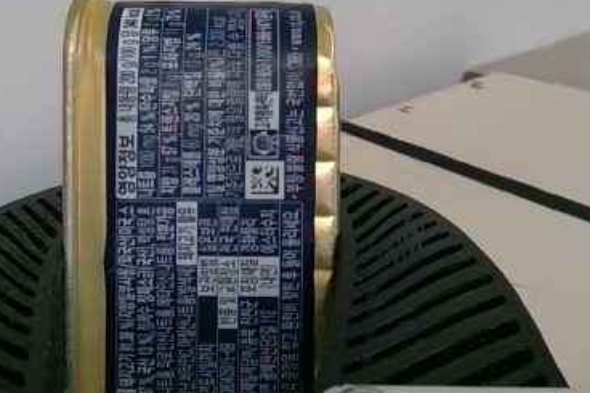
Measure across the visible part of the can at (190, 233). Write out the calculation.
True span ≈ 4.5 cm
Edges: (64, 233), (337, 233)
Span in pixels = 337 - 64 = 273 px
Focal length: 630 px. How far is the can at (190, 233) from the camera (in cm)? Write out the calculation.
Distance from the camera = focal length * true span / span in pixels = 630 * 4.5 / 273 = 10.4 cm
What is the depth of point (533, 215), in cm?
48.3
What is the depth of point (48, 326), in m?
0.089
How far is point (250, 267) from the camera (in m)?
0.103
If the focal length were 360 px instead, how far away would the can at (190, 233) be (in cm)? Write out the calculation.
Distance from the camera = focal length * true span / span in pixels = 360 * 4.5 / 273 = 5.9 cm
